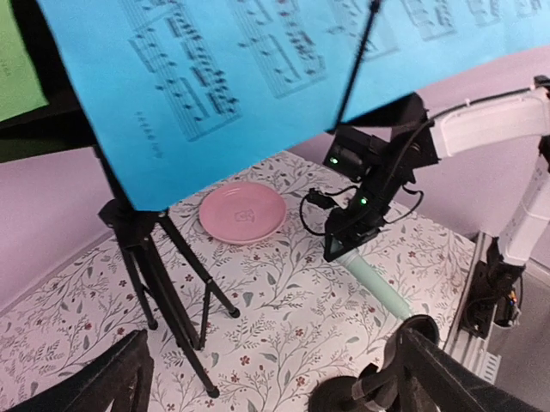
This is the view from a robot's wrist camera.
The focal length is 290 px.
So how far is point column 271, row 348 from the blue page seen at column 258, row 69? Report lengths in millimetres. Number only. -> 448
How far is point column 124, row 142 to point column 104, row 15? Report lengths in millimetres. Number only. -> 58
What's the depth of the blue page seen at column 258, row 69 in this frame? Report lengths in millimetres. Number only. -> 112
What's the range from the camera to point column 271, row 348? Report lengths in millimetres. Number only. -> 446
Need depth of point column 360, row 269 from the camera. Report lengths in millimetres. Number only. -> 498
